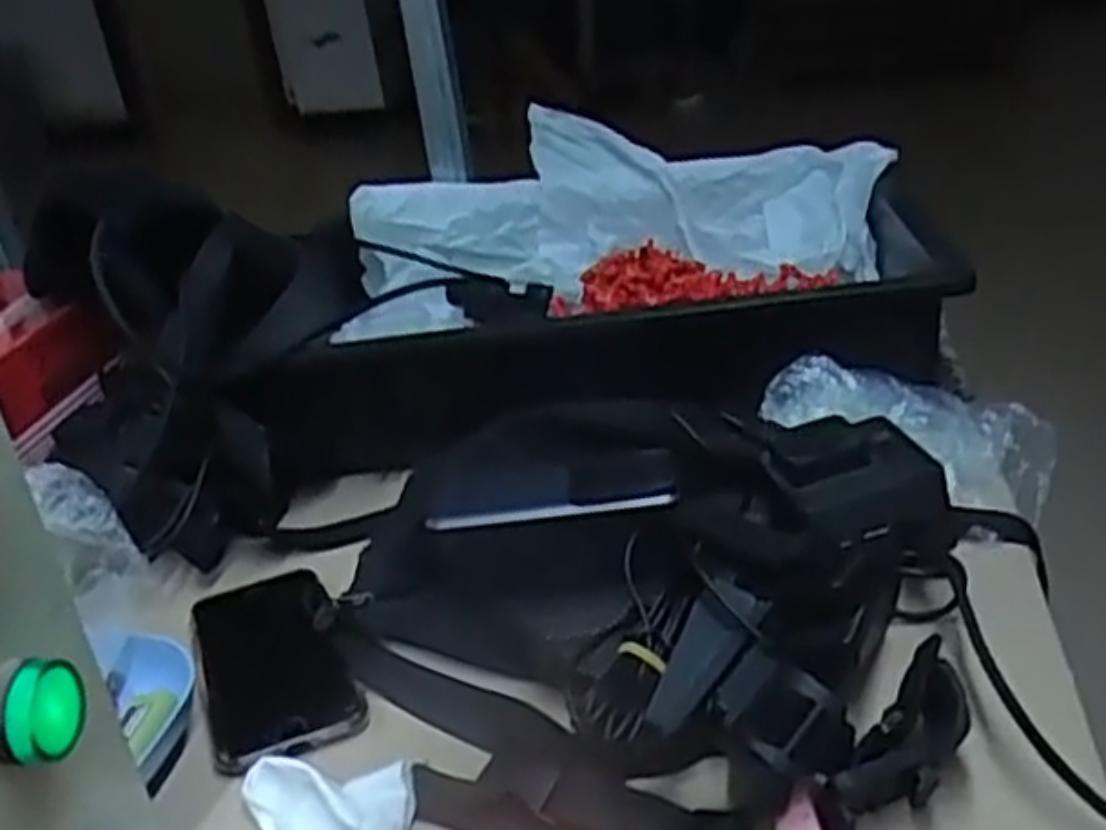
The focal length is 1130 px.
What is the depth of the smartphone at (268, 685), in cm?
54.6
